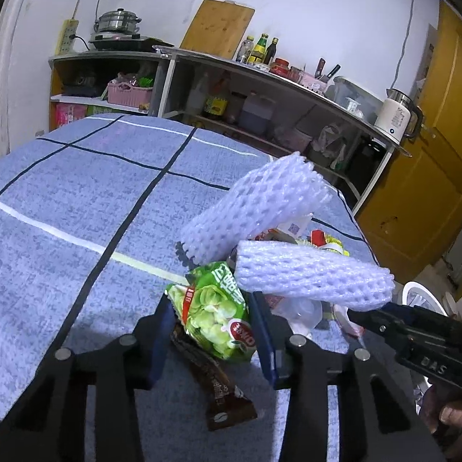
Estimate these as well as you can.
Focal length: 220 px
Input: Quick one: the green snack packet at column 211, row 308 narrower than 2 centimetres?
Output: no
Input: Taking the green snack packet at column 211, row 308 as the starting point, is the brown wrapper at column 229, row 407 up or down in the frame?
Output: down
